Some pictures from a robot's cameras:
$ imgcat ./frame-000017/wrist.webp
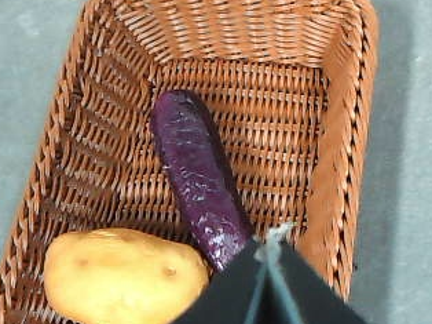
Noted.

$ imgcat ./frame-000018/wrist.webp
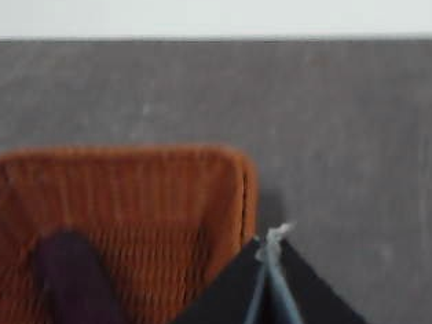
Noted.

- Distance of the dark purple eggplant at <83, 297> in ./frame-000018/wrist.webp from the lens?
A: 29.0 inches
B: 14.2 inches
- B: 14.2 inches
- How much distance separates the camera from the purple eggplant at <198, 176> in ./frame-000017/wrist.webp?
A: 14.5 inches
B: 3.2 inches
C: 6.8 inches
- A: 14.5 inches
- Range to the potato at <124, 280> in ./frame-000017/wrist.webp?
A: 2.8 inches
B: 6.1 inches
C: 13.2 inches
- C: 13.2 inches
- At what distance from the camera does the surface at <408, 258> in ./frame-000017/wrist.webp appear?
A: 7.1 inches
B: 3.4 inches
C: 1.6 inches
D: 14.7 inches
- D: 14.7 inches
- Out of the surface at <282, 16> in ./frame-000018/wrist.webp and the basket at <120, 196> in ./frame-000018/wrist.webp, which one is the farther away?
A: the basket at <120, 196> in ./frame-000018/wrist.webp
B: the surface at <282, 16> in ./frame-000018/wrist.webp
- B: the surface at <282, 16> in ./frame-000018/wrist.webp
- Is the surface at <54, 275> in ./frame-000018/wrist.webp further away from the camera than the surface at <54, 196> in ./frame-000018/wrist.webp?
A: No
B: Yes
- A: No
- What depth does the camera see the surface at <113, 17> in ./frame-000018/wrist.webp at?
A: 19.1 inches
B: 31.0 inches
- B: 31.0 inches
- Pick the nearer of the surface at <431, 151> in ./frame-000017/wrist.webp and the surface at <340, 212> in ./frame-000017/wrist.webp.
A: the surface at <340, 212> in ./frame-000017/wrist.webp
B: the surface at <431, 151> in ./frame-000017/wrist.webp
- A: the surface at <340, 212> in ./frame-000017/wrist.webp
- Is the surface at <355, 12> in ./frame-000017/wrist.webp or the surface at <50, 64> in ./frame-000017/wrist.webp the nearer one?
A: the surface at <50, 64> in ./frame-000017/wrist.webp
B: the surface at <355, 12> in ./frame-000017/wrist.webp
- B: the surface at <355, 12> in ./frame-000017/wrist.webp
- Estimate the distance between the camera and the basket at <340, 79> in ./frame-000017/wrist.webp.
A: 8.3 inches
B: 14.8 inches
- B: 14.8 inches
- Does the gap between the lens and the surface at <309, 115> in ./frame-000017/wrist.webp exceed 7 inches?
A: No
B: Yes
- B: Yes
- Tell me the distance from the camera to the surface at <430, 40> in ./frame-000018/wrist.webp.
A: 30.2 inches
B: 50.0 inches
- A: 30.2 inches
